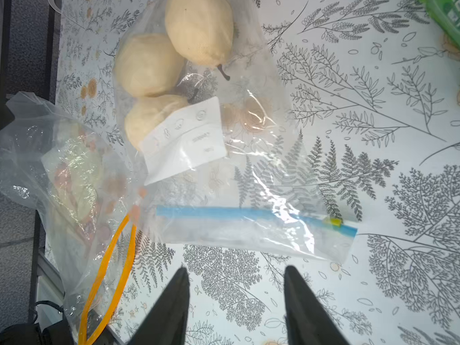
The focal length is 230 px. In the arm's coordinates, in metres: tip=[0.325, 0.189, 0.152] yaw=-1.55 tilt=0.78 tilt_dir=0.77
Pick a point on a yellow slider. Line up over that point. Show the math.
Yellow slider: at (334, 222)
Spot straight below the gripper: (319, 219)
Gap right in the picture: about 0.014 m
Gap up in the picture: about -0.001 m
Picture right, in the arm's axes = (cos(yaw), sin(yaw)) = (cos(-1.55), sin(-1.55)) = (0.021, -1.000)
Picture up, in the arm's axes = (-sin(yaw), cos(yaw)) = (1.000, 0.021)
Move = gap right * picture right + gap up * picture up = 0.014 * (0.021, -1.000) + (-0.001) * (1.000, 0.021) = (-0.001, -0.014) m
New position = tip + move = (0.325, 0.189) + (-0.001, -0.014) = (0.324, 0.175) m
Length of the move = sqrt((-0.001)^2 + (-0.014)^2) = 0.014 m
Lined up before the move (within 0.02 m)? 0.014 < 0.02, so yes
